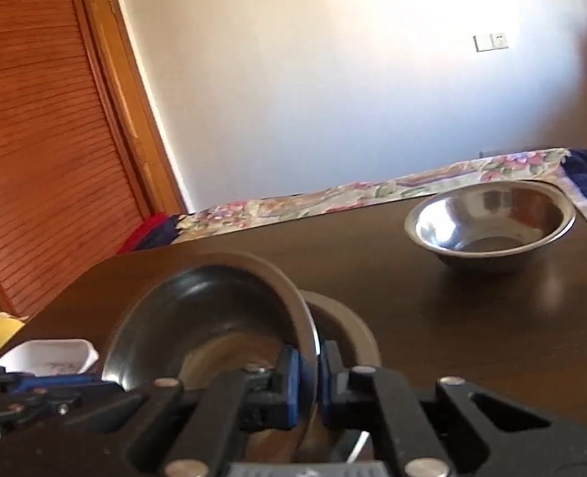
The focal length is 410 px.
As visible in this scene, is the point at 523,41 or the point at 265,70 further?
the point at 265,70

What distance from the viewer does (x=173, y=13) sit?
2.091 m

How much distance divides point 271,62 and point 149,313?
2128 mm

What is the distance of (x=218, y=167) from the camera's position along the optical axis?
2.429 meters

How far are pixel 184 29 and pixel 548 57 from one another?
1.999 metres

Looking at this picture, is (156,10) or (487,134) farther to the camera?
(156,10)

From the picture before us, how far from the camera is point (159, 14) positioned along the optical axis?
6.930ft

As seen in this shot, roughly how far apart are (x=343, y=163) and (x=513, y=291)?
2001 mm

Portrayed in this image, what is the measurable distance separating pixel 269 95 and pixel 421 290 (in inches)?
80.72

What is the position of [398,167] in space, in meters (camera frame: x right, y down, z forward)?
(0.556, -0.384, 2.117)

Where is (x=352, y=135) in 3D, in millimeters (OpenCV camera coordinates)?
(311, -550, 2123)

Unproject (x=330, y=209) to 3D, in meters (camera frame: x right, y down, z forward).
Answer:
(0.121, -0.096, 1.346)

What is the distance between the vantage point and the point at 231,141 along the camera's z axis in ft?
7.673

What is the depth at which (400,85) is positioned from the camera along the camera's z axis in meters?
1.938

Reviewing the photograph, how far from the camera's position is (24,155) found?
0.987 meters

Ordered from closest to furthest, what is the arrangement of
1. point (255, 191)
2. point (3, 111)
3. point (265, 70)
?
point (3, 111)
point (265, 70)
point (255, 191)

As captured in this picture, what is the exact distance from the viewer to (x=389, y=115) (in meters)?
2.020

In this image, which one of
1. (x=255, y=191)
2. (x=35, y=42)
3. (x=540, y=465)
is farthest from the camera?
(x=255, y=191)

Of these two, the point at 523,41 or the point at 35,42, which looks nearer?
the point at 35,42

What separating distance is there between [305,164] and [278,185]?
0.212 meters

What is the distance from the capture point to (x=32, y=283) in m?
0.970

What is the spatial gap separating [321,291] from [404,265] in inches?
2.85

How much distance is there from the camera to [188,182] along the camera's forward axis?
99.94 inches
